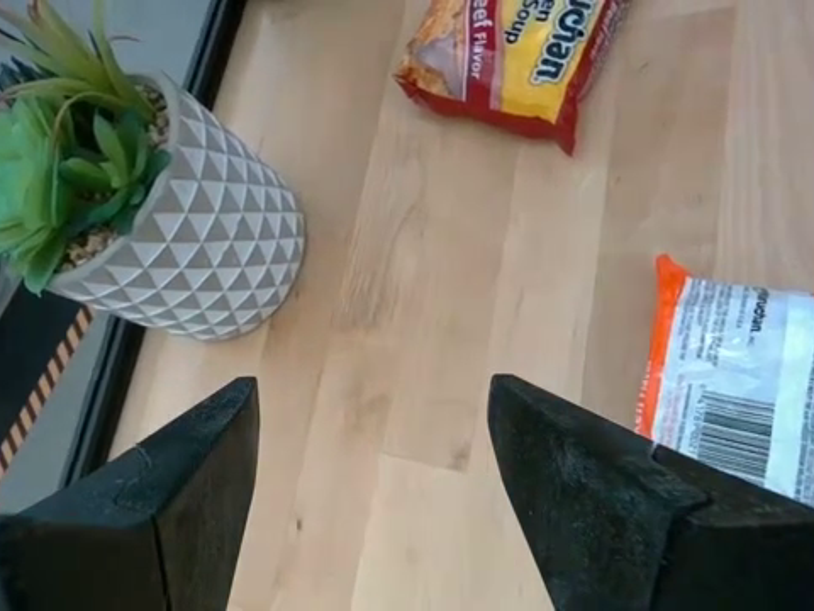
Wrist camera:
[request] If a caption for this image read 'the red-and-yellow Maruchan packet near 502,60 is on the right, the orange-white packet near 755,379 is on the left', would the caption contain an error?
[reply] Yes
[request] Would the orange-white packet near 755,379 be cut away before the middle if you cropped the photo bit by bit from its right side?
[reply] Yes
[request] Cutting away the image from the bottom up, is the orange-white packet near 755,379 gone before the red-and-yellow Maruchan packet near 502,60?
[reply] Yes
